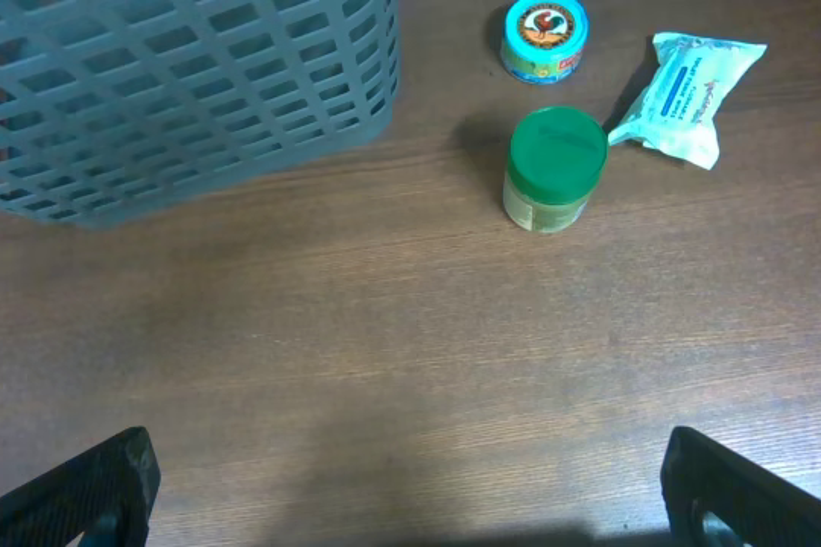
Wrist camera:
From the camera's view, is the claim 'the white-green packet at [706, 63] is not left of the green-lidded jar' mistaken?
No.

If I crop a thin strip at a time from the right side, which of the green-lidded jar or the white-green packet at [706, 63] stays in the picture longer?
The green-lidded jar.

